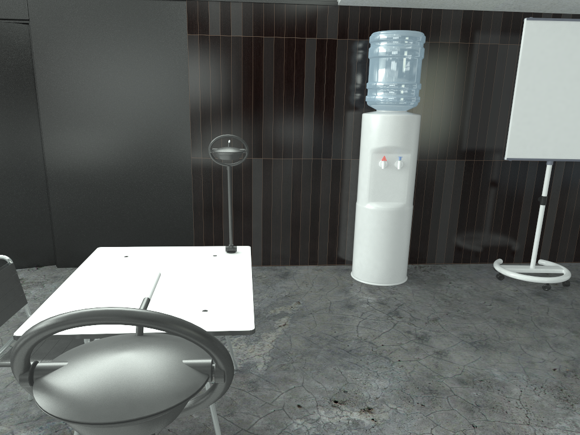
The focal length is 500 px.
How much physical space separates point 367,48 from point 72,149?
2313 millimetres

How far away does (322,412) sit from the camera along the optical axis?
2228 millimetres

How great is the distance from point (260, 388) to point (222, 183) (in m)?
1.87

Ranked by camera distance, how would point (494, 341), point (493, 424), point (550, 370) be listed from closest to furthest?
point (493, 424) < point (550, 370) < point (494, 341)

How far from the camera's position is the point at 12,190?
375cm

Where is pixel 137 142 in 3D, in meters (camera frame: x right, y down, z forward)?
(-1.14, -0.56, 3.76)

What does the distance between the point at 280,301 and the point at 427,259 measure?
148cm

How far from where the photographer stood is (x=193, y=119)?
3.74 m

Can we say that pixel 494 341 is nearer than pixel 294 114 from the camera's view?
Yes

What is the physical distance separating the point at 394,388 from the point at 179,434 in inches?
40.2

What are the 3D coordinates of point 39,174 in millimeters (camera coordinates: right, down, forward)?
(-1899, -324, 3806)

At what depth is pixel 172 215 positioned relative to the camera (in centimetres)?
393

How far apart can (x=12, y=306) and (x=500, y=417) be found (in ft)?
6.89

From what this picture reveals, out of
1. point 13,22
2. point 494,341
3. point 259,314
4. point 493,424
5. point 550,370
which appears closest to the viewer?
point 493,424

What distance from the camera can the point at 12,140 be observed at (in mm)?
3677

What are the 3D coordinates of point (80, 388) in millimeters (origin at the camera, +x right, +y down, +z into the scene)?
(-136, 111, 326)

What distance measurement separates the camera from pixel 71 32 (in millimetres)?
3546

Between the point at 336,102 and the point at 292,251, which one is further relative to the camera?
the point at 292,251

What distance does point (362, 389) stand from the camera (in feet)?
7.88

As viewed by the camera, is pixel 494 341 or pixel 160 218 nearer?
pixel 494 341

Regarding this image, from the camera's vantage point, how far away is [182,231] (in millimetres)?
3971

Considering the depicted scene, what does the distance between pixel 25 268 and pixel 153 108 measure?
162cm

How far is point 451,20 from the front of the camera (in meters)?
3.74
